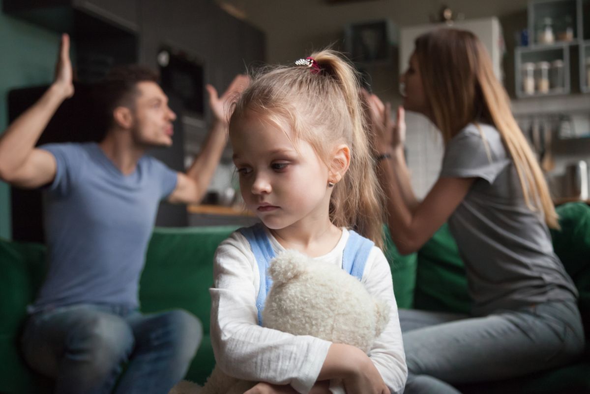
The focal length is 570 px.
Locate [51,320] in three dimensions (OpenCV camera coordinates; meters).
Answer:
(-0.67, 0.34, 1.57)

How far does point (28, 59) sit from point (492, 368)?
306 cm

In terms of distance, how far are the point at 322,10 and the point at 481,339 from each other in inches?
186

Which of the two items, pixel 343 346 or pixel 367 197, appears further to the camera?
pixel 367 197

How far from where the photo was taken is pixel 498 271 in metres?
1.36

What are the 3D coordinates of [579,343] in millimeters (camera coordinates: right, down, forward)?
(657, 337, 1324)

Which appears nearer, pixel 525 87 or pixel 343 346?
pixel 343 346

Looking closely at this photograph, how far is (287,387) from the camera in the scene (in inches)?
26.5

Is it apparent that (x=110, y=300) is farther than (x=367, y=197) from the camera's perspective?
Yes

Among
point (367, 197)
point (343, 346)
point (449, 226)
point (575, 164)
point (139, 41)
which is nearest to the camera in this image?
point (343, 346)

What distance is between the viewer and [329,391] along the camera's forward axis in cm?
68

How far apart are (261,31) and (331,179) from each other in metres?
5.02

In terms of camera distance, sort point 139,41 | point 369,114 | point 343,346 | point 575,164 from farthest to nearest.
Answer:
point 575,164 > point 139,41 > point 369,114 > point 343,346

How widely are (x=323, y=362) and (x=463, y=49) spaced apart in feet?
3.39

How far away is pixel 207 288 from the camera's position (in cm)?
205

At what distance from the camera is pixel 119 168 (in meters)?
1.86

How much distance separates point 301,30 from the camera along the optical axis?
5523 millimetres

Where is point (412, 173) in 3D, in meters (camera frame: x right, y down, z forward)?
(1.04, -0.21, 5.09)

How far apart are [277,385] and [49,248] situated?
1.26m

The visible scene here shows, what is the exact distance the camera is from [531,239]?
1.35 m

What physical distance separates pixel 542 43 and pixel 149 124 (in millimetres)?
3720

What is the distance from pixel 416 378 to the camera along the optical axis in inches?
45.5

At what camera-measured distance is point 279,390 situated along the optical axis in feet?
2.19
